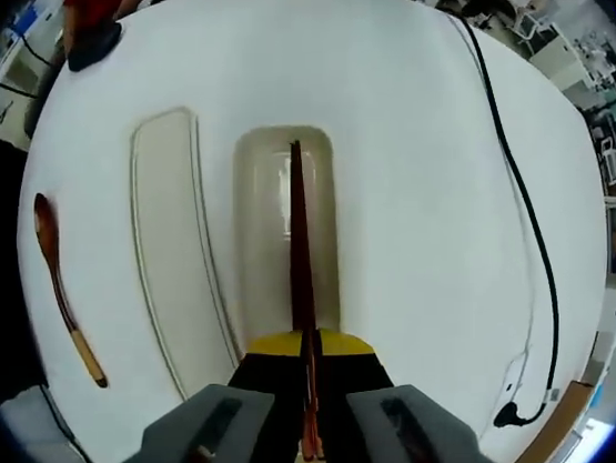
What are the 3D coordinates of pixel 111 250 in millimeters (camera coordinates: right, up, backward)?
(-141, -15, -125)

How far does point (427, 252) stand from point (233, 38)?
232 millimetres

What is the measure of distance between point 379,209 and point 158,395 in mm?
215

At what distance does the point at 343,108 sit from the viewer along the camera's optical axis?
147mm

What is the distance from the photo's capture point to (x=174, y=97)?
0.447ft

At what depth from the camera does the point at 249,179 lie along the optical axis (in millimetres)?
137

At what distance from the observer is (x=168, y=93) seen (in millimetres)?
136

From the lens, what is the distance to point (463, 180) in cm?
15.2

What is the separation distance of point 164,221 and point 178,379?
111 millimetres

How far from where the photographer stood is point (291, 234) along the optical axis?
13.0 cm

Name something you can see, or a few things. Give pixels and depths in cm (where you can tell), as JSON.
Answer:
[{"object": "spoon", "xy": [47, 231]}, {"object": "case", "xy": [260, 178], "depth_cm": 13.6}, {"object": "bench", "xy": [426, 189], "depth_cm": 14.8}, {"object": "chopsticks", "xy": [299, 245], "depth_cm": 12.7}, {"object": "lid", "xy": [165, 255], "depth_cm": 12.8}]

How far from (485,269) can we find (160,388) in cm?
27.1

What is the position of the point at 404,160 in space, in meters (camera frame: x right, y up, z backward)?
(0.067, 0.049, -0.148)

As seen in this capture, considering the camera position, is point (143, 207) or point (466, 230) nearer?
point (143, 207)

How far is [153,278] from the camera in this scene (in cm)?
12.7

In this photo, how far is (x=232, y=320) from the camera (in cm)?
13.0
